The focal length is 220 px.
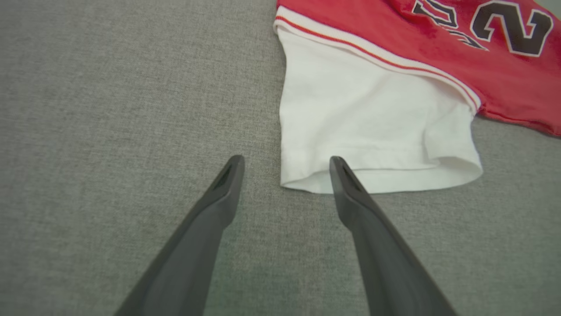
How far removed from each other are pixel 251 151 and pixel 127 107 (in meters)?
0.074

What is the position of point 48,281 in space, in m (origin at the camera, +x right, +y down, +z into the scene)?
(-0.102, 0.058, 0.087)

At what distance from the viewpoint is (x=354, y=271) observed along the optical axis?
0.361ft

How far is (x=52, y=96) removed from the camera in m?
0.114

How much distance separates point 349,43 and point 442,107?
80 millimetres

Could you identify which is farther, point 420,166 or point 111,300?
point 420,166

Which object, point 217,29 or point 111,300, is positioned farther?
point 217,29

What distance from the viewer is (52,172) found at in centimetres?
10.1

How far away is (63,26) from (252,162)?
159 millimetres

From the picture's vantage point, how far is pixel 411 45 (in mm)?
178

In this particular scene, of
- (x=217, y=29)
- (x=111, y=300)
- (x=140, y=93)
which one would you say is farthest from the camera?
(x=217, y=29)

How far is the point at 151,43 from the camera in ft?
0.454

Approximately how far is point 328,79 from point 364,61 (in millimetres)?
40

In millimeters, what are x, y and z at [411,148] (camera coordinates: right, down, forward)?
(83, -1, 132)

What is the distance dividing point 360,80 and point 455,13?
0.176 metres

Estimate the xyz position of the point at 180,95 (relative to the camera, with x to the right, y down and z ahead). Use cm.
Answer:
(-5.9, -3.3, 12.7)

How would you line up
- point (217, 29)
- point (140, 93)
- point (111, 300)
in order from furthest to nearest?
point (217, 29) > point (140, 93) > point (111, 300)

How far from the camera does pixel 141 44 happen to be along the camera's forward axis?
137mm

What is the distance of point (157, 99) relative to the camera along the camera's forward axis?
123 mm

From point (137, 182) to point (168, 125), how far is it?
34 mm

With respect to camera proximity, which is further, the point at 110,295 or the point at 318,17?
the point at 318,17

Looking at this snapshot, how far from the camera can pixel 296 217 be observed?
113 millimetres

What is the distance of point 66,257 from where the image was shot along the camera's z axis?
0.299 ft
